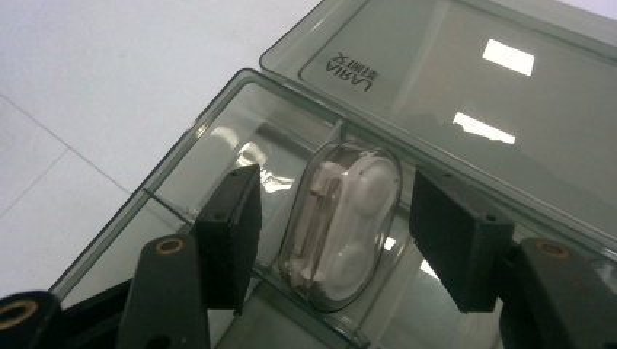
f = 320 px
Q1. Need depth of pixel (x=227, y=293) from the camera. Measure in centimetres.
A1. Approximately 7.1 centimetres.

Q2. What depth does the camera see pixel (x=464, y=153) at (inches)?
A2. Approximately 6.1 inches.

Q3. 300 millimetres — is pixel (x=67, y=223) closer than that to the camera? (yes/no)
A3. Yes.

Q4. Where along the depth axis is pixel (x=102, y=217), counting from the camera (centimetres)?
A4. Approximately 15.8 centimetres.

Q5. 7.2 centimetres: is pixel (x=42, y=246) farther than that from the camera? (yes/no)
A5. Yes.

